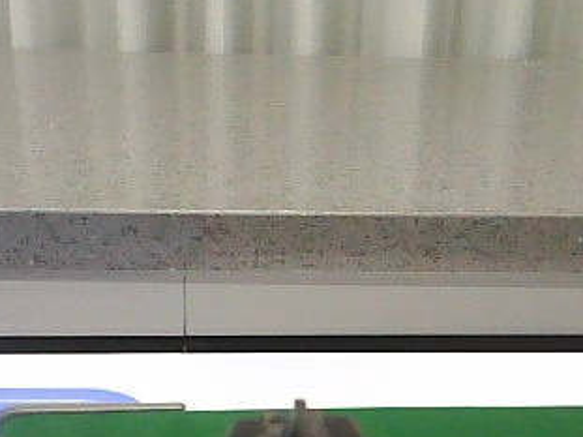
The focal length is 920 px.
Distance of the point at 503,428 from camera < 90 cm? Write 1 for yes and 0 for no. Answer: 1
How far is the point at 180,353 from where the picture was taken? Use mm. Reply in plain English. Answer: Along the camera's viewing axis, the point at 180,353 is 586 mm out.
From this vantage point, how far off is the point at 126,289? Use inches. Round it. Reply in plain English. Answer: The point at 126,289 sits 23 in from the camera.
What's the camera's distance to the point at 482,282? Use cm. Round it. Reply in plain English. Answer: From the viewpoint of this photo, the point at 482,282 is 58 cm away.
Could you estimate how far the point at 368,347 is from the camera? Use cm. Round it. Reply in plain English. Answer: The camera is separated from the point at 368,347 by 60 cm.
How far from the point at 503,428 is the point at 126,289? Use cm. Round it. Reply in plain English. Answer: distance from the point at 126,289 to the point at 503,428 is roughly 28 cm
